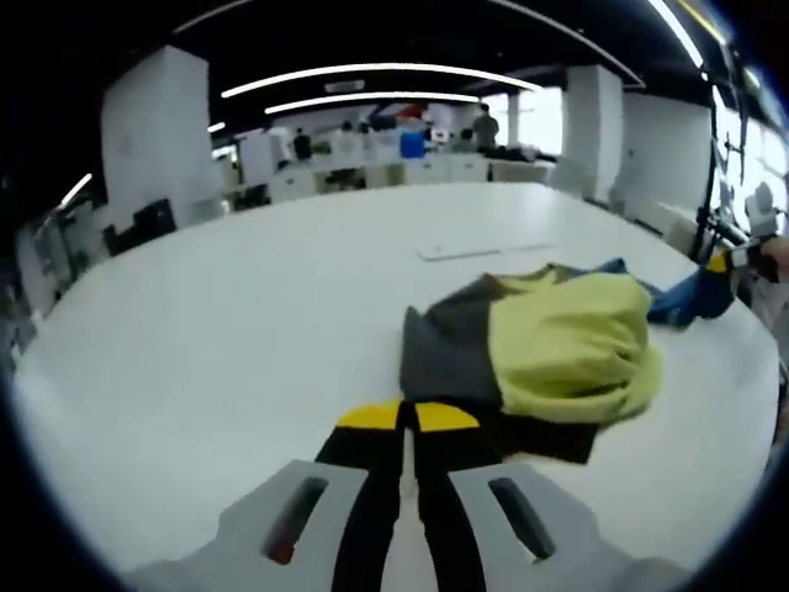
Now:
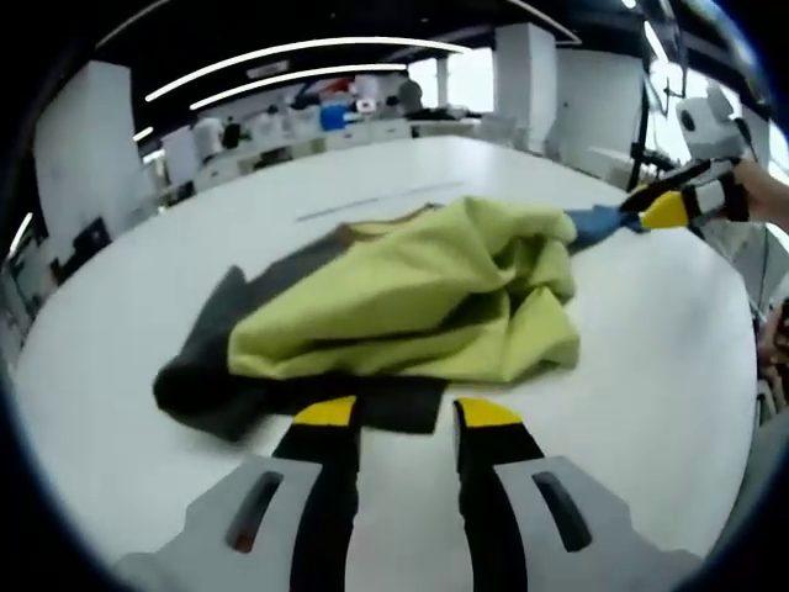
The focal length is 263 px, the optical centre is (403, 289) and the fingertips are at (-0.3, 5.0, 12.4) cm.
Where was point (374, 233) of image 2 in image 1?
[519, 289]
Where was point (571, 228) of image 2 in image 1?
[650, 301]
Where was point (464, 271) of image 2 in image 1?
[619, 337]
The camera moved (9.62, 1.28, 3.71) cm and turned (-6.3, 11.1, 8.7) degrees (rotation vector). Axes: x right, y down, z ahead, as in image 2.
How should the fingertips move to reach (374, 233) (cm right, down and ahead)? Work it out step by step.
Same point in image 1: (519, 289)
Lens distortion: too large to triangulate
Estimated depth ≈ 27.1 cm
Right of the camera ≈ -3.1 cm
Down from the camera ≈ -5.9 cm
From the fingertips = (right, down, depth) - fingertips = (-3.1, -5.9, 27.1) - (-0.3, 5.0, 12.4) = (-2.8, -10.9, 14.7) cm
Is that point where the fingertips would close? no
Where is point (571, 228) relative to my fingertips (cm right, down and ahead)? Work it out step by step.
Same point in image 1: (650, 301)
Lens distortion: too large to triangulate
Estimated depth ≈ 21.7 cm
Right of the camera ≈ 16.6 cm
Down from the camera ≈ -6.1 cm
From the fingertips = (right, down, depth) - fingertips = (16.6, -6.1, 21.7) - (-0.3, 5.0, 12.4) = (16.9, -11.1, 9.3) cm
Is that point where the fingertips would close? no
